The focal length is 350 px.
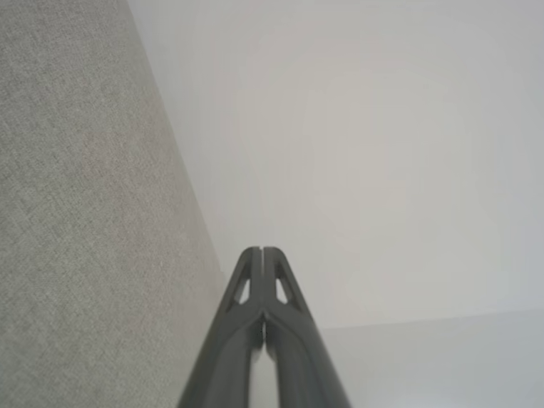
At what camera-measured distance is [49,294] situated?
0.19 meters

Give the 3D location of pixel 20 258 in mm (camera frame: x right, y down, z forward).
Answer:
(-127, 28, 173)

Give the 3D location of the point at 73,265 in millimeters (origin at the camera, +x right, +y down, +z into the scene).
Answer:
(-118, 37, 206)

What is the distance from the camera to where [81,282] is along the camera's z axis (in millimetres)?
211

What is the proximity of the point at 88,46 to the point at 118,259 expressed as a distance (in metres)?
0.16

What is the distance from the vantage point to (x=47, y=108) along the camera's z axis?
20.7 centimetres

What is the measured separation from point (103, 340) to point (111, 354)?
13 mm

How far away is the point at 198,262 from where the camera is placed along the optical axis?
1.280ft

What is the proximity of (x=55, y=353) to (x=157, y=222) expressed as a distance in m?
0.14

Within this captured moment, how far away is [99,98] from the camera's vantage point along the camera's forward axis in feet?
0.85

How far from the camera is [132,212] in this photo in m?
0.28

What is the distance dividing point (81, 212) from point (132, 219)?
0.181ft

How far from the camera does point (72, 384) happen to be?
0.630ft

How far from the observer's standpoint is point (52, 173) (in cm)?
20.2

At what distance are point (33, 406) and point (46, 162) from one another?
0.13 metres

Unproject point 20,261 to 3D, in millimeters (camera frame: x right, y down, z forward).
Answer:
(-127, 29, 173)

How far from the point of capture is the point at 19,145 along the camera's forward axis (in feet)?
0.60

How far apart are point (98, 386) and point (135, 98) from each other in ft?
0.75
